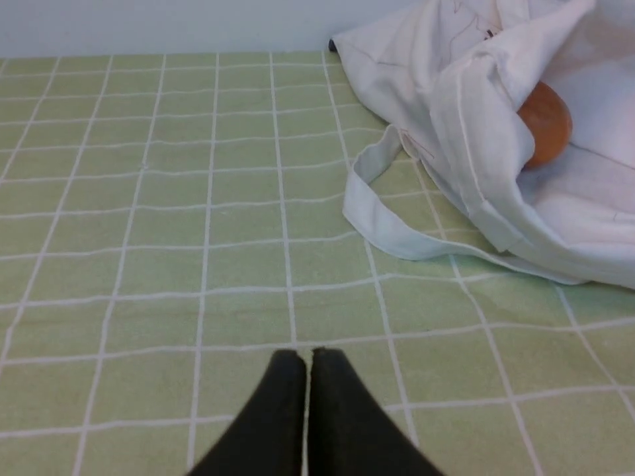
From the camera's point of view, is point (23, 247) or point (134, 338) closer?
point (134, 338)

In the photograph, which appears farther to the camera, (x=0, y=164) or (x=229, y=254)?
(x=0, y=164)

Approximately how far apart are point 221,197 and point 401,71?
0.151 metres

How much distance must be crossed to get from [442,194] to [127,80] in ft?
0.945

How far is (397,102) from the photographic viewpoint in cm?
41.7

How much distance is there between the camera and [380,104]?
44.3cm

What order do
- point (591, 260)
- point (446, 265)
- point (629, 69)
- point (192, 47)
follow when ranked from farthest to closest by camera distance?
point (192, 47) > point (629, 69) > point (446, 265) > point (591, 260)

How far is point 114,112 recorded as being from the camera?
0.463 metres

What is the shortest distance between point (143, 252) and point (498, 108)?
20.6 cm

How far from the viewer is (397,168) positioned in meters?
0.409

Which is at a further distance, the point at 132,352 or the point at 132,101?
the point at 132,101

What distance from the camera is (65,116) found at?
1.500ft

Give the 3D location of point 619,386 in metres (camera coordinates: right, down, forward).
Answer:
(0.136, 0.067, 0.276)

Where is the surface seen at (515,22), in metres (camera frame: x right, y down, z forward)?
(0.132, -0.143, 0.406)

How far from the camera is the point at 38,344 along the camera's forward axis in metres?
0.289

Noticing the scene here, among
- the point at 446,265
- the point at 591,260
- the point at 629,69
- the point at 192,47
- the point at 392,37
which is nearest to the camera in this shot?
the point at 591,260

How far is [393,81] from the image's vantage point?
0.420 metres

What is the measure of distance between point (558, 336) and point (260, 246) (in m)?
0.165

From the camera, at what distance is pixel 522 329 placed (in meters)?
0.300

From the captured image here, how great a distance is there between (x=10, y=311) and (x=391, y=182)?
0.785 ft

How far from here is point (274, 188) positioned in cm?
39.1

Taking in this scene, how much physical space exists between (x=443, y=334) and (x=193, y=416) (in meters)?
0.127

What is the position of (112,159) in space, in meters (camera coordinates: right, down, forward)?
(-0.144, -0.055, 0.414)
